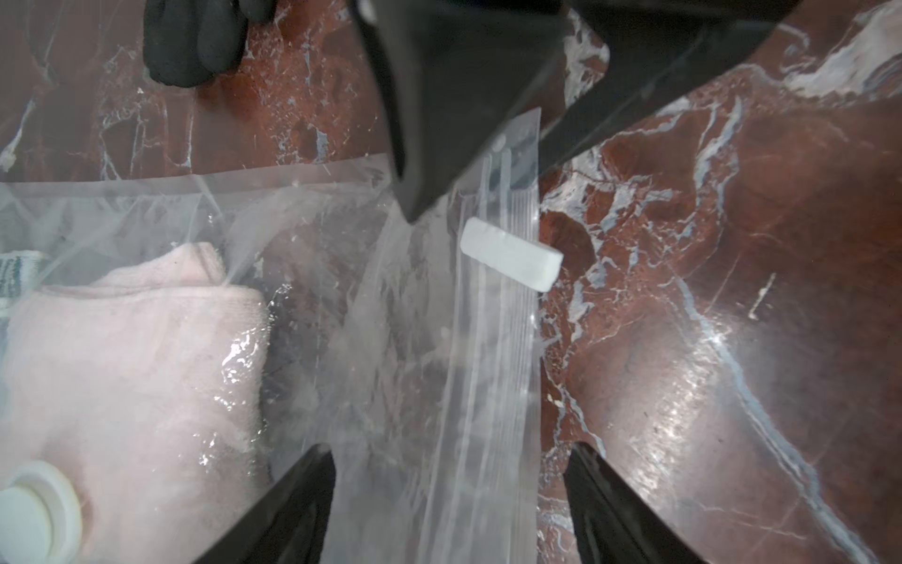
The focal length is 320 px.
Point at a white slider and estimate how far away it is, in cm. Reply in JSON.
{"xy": [510, 262], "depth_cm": 14.5}
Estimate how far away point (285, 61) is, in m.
0.189
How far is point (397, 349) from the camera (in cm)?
16.0
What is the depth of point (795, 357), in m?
0.115
